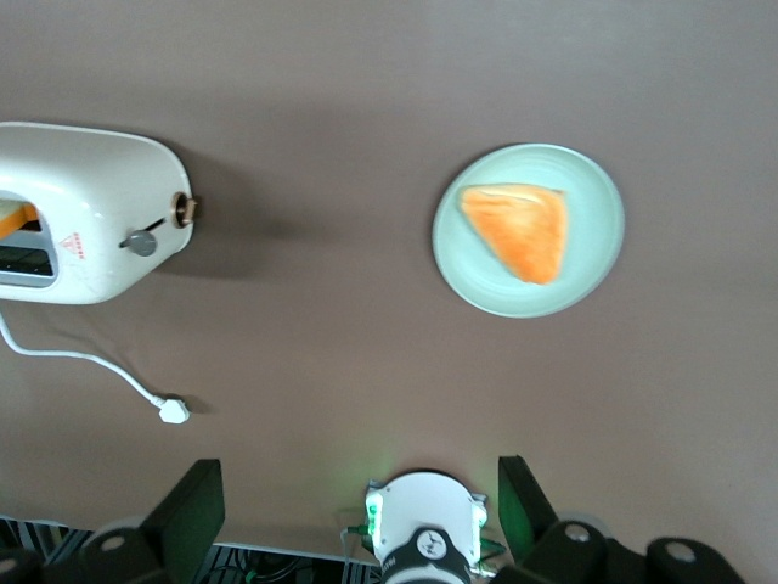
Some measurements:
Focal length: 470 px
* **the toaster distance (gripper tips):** 354 millimetres
